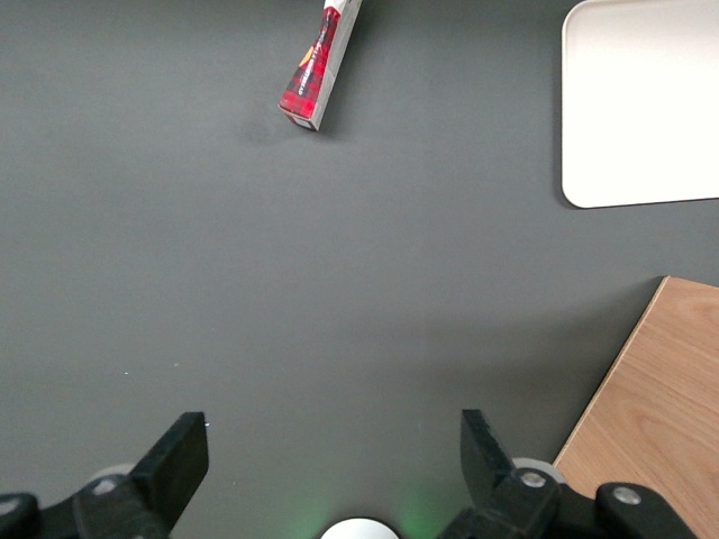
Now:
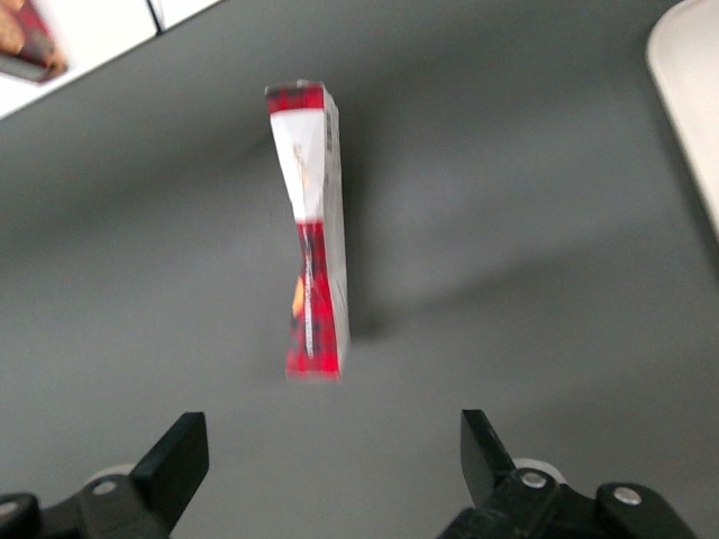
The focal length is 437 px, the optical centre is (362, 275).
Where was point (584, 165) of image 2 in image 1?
[503, 79]
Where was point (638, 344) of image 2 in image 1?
[492, 205]
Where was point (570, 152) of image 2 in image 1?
[498, 67]
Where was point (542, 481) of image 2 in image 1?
on the gripper
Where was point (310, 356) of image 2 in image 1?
[299, 94]
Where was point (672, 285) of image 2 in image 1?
[524, 176]
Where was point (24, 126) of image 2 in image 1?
out of view
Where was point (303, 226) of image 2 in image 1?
[329, 10]
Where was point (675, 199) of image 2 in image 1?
[545, 122]
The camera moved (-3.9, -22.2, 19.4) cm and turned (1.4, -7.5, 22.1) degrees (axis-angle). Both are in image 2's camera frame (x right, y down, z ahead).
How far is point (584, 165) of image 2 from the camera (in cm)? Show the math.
In image 1: (503, 79)
Lens distortion: small
With the camera's turn undone = (503, 79) rotated by (-1.4, 7.5, -22.1) degrees = (479, 33)
Disparity in y = 33 - 165 = -132 px
Pixels from centre = 33 - 275 = -242 px
Depth = (focal length · move down - pixels from centre · move ahead) / disparity = (437 · (-22.2) - (-242) · 19.4) / (-132) = (-9701.4 - (-4694.8)) / (-132) = -5006.6 / (-132) = 37.9 cm
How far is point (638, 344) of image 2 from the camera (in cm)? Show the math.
In image 1: (492, 205)
Lens distortion: small
With the camera's turn undone = (492, 205) rotated by (-1.4, 7.5, -22.1) degrees = (519, 156)
Disparity in y = 156 - 344 = -188 px
Pixels from centre = 156 - 275 = -119 px
Depth = (focal length · move down - pixels from centre · move ahead) / disparity = (437 · (-22.2) - (-119) · 19.4) / (-188) = (-9701.4 - (-2308.6)) / (-188) = -7392.8 / (-188) = 39.3 cm
